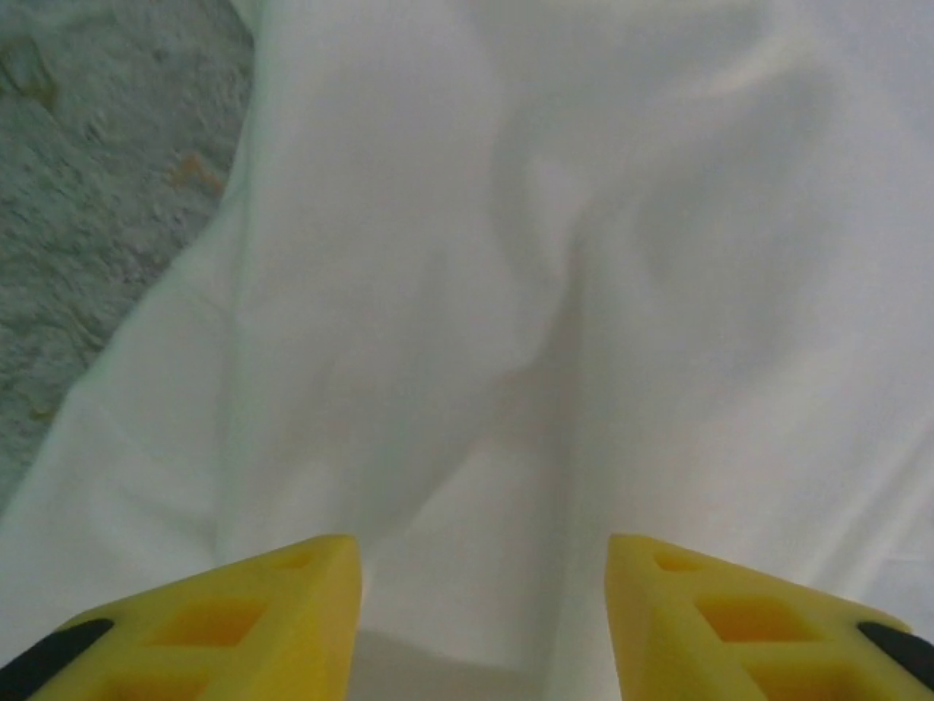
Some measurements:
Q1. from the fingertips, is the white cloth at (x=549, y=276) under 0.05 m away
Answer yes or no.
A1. No.

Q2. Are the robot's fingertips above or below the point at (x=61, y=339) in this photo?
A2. Below.

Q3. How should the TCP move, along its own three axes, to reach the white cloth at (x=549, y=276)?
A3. 0.016 m right, then 0.029 m up, then 0.062 m forward.

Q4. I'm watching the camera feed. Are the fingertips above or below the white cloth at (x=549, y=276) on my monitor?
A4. Below.

